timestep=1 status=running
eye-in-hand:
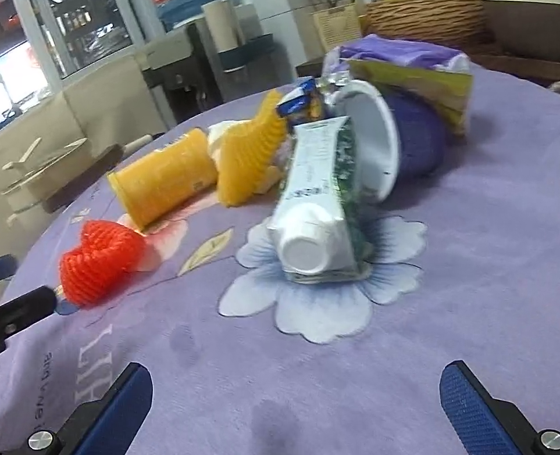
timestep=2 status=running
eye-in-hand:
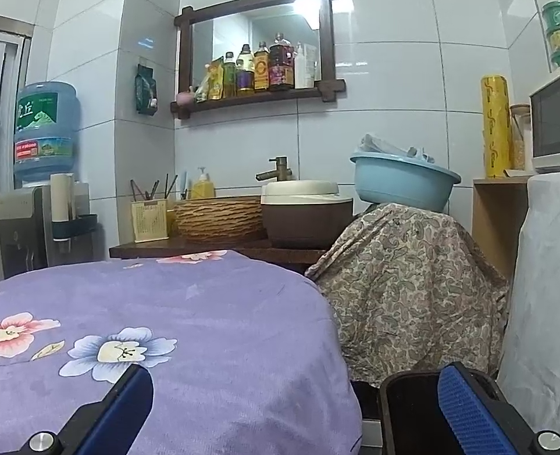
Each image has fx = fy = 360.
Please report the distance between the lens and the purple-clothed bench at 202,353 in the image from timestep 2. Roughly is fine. about 357 mm
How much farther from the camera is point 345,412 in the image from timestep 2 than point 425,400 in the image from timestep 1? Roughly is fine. 168 mm
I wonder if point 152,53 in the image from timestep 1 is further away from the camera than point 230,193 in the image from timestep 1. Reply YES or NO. YES
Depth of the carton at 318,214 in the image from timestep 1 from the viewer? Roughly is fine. about 192 mm
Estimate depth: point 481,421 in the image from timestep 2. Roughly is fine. about 74 mm
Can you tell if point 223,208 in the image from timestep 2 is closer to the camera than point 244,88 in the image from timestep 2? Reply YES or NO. YES
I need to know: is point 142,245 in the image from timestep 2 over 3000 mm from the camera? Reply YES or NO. NO
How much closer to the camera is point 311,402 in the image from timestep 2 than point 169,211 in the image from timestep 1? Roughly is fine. 85 mm
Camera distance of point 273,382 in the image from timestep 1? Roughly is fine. about 166 mm
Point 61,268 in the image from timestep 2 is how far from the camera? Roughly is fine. about 718 mm
